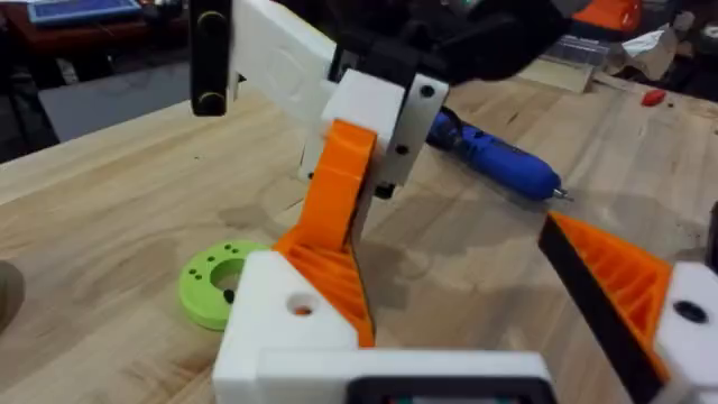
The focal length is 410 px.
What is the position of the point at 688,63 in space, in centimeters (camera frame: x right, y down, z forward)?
(126.3, -54.2, 155.1)

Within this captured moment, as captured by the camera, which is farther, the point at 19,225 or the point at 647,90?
the point at 647,90

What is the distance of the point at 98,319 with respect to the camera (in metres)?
0.331

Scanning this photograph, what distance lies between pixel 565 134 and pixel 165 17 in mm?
1303

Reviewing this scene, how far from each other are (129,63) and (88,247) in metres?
1.246

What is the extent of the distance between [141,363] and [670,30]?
1.900 m

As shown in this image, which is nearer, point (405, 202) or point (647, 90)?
point (405, 202)

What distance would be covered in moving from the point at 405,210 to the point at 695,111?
0.624 m

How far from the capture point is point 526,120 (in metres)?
0.662

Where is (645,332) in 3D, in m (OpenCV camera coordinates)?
(0.081, 0.035, 0.114)

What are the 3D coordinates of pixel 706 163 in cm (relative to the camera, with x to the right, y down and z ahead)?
(49.8, -6.1, 58.0)

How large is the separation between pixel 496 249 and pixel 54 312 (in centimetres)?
40.2

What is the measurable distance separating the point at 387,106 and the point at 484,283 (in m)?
0.254

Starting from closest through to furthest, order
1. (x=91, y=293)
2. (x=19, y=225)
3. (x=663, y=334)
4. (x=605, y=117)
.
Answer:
(x=663, y=334)
(x=91, y=293)
(x=19, y=225)
(x=605, y=117)

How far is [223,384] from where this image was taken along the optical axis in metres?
0.099

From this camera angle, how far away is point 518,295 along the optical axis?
1.223 feet

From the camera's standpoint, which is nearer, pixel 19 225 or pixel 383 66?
pixel 383 66

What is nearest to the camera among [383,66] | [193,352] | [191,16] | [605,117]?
[383,66]

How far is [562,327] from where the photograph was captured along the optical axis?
1.144 feet

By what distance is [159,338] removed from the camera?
12.59 inches

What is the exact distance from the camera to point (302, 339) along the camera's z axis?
127 mm

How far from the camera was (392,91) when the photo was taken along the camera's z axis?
19.7cm

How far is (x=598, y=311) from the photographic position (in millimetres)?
136
